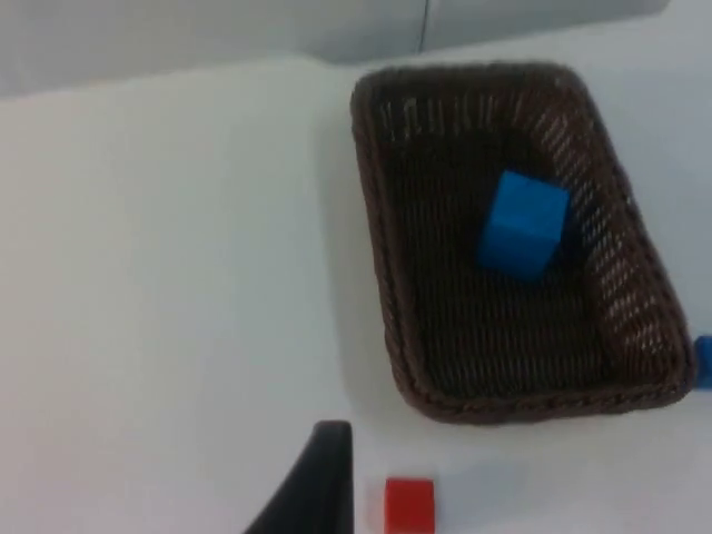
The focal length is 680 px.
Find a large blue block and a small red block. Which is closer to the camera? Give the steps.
Large blue block: pixel (520, 238), depth ≈ 47.4 cm
Small red block: pixel (408, 495), depth ≈ 41.0 cm
Compare the depths: 41.0 < 47.4
Answer: small red block
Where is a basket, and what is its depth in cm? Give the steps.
Position in the image: (491, 347)
Edge pixels: (374, 261), (641, 220)
Apparent size = √((641 - 374)² + (261 - 220)²) = 270 px
Actual size ≈ 19.4 cm
Depth = focal length · actual size / apparent size = 680 · 19.4 / 270 = 48.9 cm
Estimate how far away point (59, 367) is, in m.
0.47
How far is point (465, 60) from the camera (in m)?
0.66
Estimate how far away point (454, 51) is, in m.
0.67
